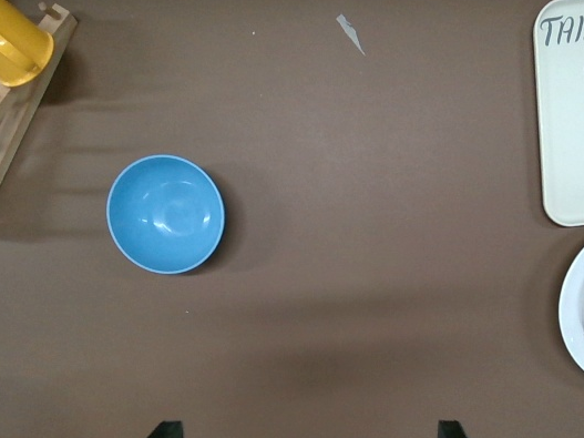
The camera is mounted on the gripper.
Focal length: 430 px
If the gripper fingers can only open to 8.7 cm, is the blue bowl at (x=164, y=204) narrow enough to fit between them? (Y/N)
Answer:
N.
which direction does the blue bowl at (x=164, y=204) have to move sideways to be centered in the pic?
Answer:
Right.
